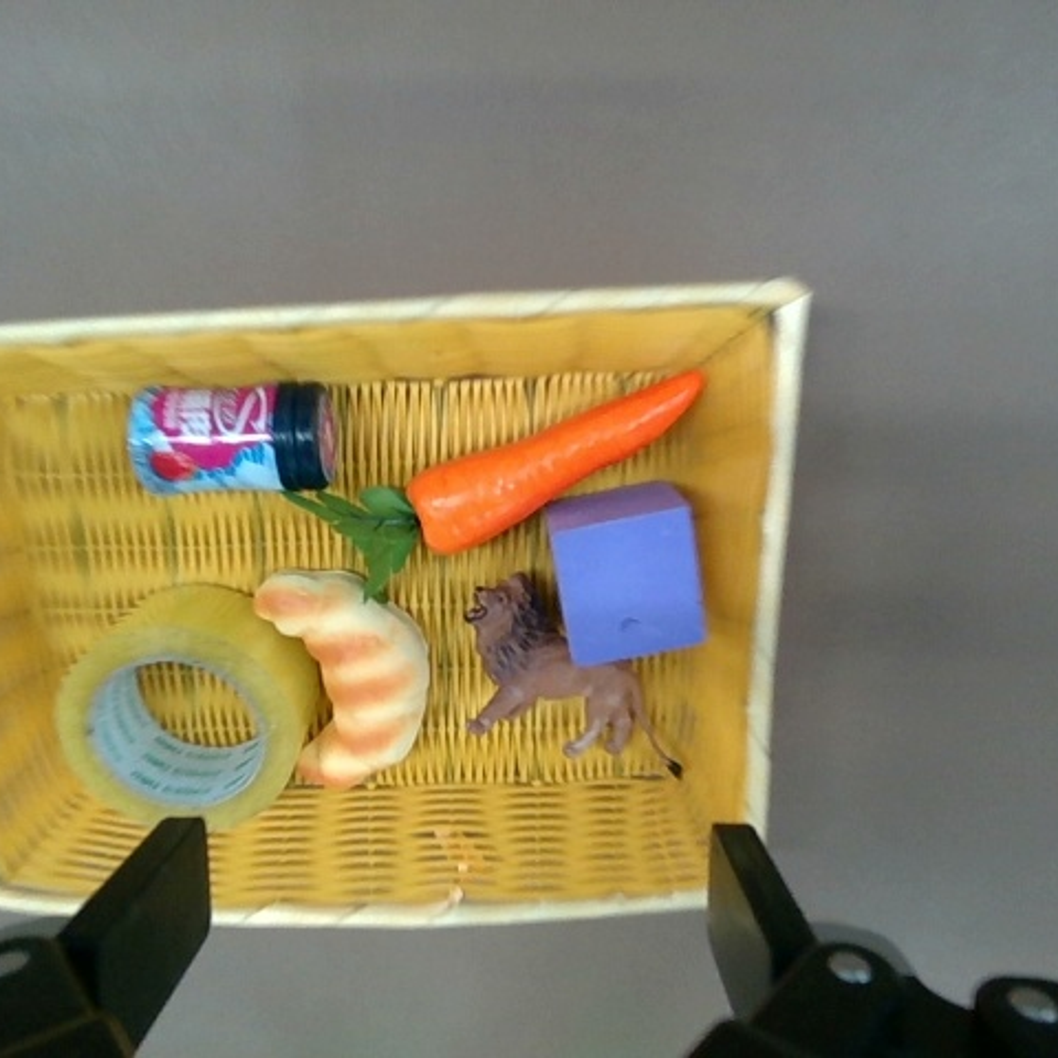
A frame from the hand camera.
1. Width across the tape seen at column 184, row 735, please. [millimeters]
Approximately 115 millimeters.
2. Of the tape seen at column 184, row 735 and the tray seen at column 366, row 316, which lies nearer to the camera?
The tray is nearer the lens.
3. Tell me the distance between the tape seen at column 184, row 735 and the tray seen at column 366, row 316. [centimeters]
It comes to 25.8 centimeters.
